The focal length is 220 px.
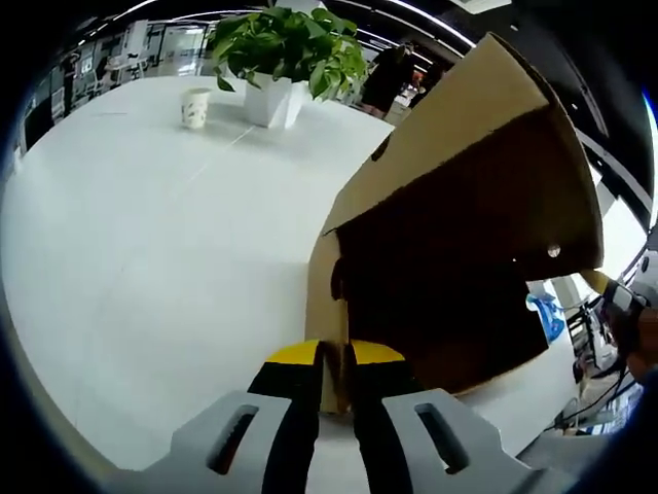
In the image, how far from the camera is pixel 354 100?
249.4cm

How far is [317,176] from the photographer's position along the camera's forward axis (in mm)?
355

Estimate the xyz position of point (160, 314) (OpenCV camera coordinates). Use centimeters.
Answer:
(-15.6, 6.1, 13.8)

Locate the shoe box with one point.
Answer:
(463, 216)

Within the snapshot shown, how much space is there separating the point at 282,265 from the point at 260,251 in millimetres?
28

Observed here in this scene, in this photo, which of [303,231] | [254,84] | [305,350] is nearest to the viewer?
[305,350]

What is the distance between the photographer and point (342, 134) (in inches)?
21.45

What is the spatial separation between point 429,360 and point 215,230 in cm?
26.1

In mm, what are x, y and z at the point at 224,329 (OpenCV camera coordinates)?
(-96, 72, 157)

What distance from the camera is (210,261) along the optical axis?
0.191 meters

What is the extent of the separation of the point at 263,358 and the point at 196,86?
0.956 metres

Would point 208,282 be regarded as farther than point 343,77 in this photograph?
No

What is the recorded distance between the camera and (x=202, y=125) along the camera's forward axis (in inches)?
13.61

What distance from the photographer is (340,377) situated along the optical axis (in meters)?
0.092

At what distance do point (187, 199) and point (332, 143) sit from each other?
35.6 centimetres

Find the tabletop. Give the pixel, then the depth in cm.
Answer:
[154,237], 17.7 cm

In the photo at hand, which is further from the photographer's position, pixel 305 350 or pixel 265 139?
pixel 265 139

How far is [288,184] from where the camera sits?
1.025 feet

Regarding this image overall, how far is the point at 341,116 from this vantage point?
685 millimetres
